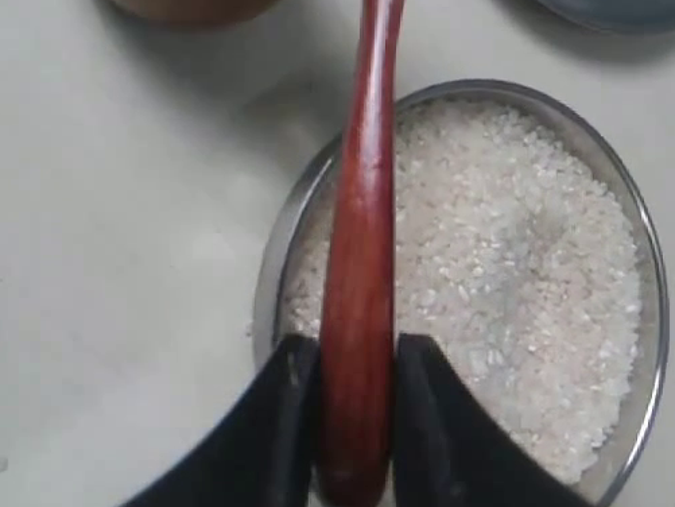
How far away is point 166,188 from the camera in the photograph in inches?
8.51

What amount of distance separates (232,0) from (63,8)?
64 mm

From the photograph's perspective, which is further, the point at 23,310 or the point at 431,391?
the point at 23,310

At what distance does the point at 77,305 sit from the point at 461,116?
12.8 cm

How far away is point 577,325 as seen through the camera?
0.219m

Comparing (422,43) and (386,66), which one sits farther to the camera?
(422,43)

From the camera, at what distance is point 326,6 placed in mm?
243

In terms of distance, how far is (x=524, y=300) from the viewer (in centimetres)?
21.4

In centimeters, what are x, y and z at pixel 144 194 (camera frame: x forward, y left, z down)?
(21.3, 6.1, -1.9)

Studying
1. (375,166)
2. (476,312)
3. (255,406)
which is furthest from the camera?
(476,312)

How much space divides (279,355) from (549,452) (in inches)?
5.32

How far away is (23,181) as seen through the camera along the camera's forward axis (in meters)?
0.199

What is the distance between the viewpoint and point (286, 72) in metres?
0.235

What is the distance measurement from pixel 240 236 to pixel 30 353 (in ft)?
0.232

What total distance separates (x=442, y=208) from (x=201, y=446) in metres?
0.121

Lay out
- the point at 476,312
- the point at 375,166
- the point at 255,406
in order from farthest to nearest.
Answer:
the point at 476,312
the point at 375,166
the point at 255,406

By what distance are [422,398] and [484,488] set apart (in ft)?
0.072

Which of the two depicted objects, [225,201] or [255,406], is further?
[225,201]

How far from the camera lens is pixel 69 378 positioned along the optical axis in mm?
202

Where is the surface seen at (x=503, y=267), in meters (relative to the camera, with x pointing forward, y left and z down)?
(0.197, -0.049, 0.004)

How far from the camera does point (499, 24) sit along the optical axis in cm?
27.7

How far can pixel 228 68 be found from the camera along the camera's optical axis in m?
0.226

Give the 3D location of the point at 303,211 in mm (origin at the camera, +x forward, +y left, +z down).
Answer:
(162, 8, -10)
